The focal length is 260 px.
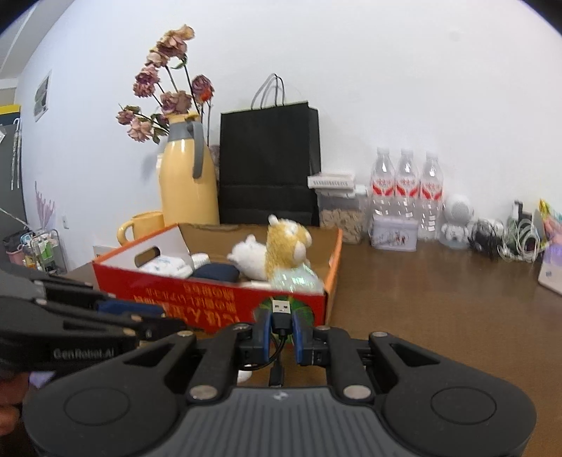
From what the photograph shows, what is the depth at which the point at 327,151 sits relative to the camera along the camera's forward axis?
65.3cm

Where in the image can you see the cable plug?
(281, 308)

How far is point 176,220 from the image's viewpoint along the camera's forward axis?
1.861 ft

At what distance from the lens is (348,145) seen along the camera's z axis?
2.060 feet

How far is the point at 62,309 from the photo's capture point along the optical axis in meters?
0.085

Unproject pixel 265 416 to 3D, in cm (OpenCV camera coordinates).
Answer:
(-0.3, 3.5, 4.8)

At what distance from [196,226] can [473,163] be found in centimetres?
69.5

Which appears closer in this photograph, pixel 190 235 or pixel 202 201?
pixel 190 235

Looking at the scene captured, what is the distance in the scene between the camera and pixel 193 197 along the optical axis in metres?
0.553

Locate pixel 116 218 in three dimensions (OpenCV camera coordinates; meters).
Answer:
(-0.769, -0.162, 1.037)

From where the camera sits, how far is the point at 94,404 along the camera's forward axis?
41 mm

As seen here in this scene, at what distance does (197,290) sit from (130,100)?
102.2 centimetres

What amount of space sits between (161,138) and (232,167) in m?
0.398

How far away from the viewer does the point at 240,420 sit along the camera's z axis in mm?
46

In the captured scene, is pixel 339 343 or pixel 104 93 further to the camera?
pixel 104 93

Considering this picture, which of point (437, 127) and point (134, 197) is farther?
point (134, 197)

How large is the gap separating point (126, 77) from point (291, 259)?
1.109 metres

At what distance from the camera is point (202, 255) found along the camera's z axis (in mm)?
475
